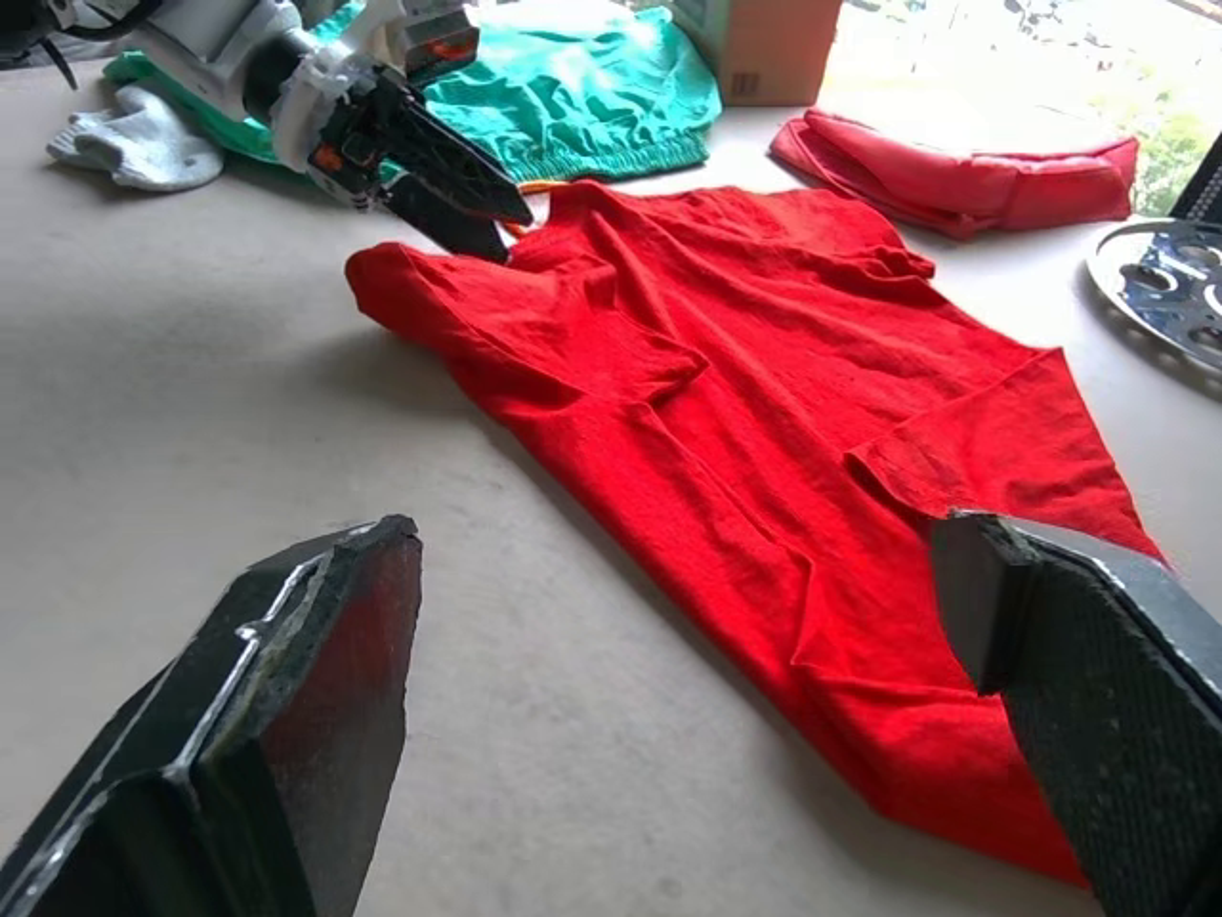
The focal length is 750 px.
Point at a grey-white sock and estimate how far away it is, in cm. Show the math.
Position in the image: (140, 148)
Edges: (73, 114), (221, 172)
Size in the image = √((221 − 73)² + (172 − 114)²) = 159 px
Physical size ≈ 10.6 cm
Depth = focal length × physical size / size in the image = 750 × 10.6 / 159 = 50.0 cm
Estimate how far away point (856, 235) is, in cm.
49.1
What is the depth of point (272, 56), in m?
0.331
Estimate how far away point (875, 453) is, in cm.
32.5
